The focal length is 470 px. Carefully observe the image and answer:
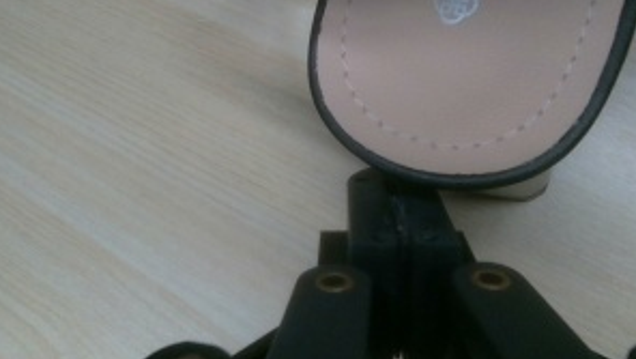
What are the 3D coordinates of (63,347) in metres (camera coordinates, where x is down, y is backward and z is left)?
(0.055, -0.159, 0.084)

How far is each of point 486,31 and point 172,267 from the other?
0.113 m

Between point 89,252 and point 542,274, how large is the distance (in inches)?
5.47

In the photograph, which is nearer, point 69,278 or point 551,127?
point 551,127

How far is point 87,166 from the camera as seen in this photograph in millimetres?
162

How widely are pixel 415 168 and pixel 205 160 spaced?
0.081 meters

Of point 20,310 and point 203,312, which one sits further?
point 20,310

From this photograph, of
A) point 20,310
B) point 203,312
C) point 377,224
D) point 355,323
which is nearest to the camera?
point 355,323

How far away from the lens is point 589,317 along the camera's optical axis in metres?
0.112

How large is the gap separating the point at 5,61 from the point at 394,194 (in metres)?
0.162

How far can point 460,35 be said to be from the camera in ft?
0.357

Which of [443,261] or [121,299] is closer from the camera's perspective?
[443,261]

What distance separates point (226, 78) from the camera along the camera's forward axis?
0.148 meters

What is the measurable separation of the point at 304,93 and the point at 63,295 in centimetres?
10.5

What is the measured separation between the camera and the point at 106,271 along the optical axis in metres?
0.156

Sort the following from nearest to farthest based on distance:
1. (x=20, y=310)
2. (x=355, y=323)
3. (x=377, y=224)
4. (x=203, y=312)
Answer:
(x=355, y=323) → (x=377, y=224) → (x=203, y=312) → (x=20, y=310)

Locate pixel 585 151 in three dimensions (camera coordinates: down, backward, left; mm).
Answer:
(-7, -115, -68)

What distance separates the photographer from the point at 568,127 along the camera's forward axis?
0.308 feet

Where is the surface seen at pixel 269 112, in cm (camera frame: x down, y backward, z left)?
(-2.0, -14.2, 1.4)

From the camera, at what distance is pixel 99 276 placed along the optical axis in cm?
15.6

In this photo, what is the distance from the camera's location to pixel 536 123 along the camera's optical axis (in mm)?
100

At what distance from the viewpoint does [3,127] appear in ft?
0.572
